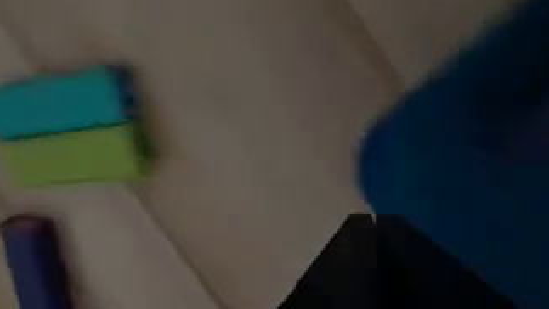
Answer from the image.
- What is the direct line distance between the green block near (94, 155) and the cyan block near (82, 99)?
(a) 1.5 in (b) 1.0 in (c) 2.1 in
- (b)
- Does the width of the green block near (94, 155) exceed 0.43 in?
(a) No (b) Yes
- (b)
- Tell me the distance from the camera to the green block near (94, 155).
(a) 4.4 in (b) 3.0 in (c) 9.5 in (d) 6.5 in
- (c)
